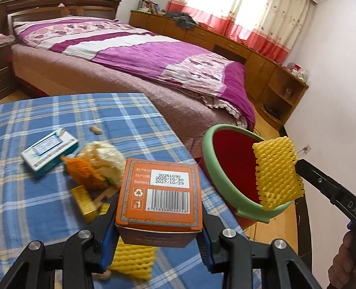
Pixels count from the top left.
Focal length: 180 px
**Question:** Give me the depth of the teal box at (49, 152).
**Answer:** 213 mm

**Question:** Give me the depth of the orange carton at (159, 194).
**Answer:** 88 mm

**Question:** Give me the depth of the point at (130, 164).
**Answer:** 98 mm

**Question:** Give me the depth of the point at (24, 114).
**Answer:** 268 mm

